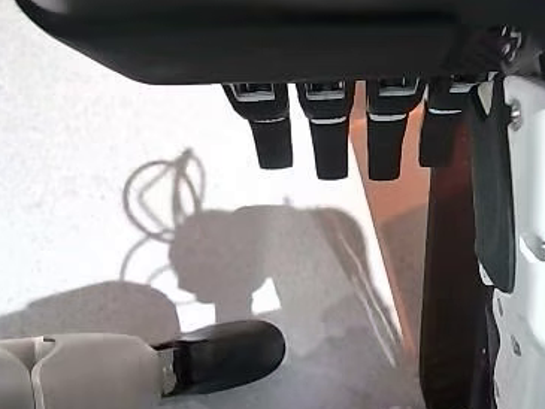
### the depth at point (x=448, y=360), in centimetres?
About 45.1 cm.

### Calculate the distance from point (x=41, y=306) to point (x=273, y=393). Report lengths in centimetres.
It's about 22.7 cm.

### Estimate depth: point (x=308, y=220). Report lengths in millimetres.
529 mm from the camera.

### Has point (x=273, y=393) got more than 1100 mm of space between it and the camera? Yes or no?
no

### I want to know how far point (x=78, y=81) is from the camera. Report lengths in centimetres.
Somewhere near 53.6 cm.

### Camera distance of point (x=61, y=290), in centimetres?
Its depth is about 48.4 cm.

